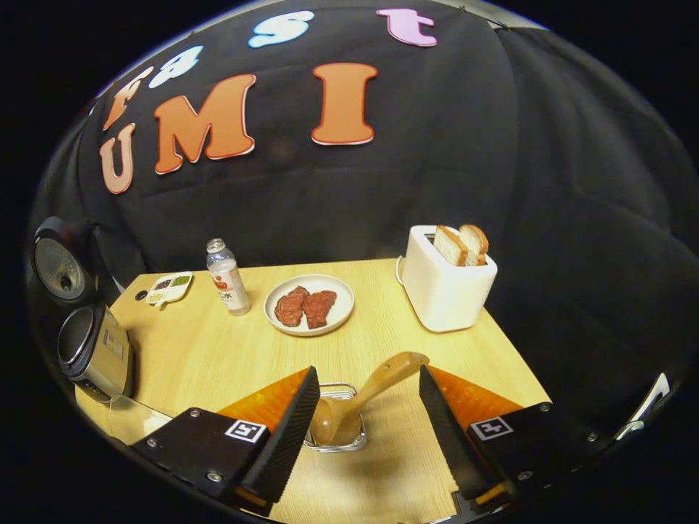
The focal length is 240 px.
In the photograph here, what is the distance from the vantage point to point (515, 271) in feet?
2.120

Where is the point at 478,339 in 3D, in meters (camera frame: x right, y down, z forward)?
(0.251, 0.174, 0.387)

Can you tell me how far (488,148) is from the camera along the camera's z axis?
533mm

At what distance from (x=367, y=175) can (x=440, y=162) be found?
21.3 cm

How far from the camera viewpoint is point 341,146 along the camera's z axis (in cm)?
53.6

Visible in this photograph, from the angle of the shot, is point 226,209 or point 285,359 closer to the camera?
point 285,359

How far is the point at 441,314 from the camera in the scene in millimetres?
381

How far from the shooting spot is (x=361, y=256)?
720 millimetres

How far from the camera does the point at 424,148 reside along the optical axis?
1.788ft

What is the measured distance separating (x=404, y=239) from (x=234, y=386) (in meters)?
0.619

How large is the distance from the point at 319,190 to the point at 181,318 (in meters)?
0.530

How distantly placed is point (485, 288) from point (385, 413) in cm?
28.2

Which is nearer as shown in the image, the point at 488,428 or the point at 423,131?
the point at 488,428

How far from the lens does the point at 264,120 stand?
18.59 inches

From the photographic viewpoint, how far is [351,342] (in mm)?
413

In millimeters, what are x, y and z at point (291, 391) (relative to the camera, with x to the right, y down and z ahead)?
(-33, 79, 106)

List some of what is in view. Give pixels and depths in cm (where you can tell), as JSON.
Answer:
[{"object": "small bottle", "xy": [226, 274], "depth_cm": 43.1}, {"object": "divided dish", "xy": [167, 287], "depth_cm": 55.8}, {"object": "wooden table", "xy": [212, 357], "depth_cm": 36.8}, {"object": "wooden spoon", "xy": [371, 383]}, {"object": "cooker", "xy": [91, 349]}, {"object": "clear container", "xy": [132, 418]}]

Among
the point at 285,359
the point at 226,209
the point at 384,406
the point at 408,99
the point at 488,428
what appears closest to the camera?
the point at 488,428
